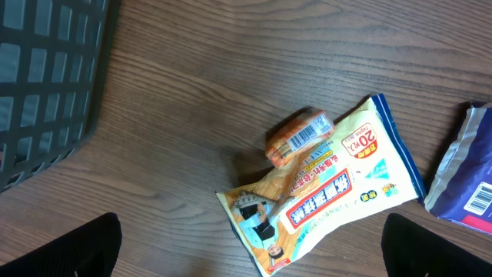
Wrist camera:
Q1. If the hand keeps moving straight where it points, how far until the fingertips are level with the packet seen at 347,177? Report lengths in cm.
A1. Roughly 16.4 centimeters

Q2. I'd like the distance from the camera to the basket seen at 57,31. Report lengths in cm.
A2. Roughly 19.6 centimeters

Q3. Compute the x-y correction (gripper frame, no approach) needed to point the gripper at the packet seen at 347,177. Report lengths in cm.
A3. 11.4 centimeters right and 9.0 centimeters down

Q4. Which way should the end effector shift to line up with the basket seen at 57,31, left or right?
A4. Left

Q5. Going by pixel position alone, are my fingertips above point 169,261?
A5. Yes

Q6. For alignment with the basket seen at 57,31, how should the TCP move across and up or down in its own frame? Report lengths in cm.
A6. 15.0 centimeters left and 6.2 centimeters up

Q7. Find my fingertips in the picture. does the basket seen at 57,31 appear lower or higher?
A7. Higher

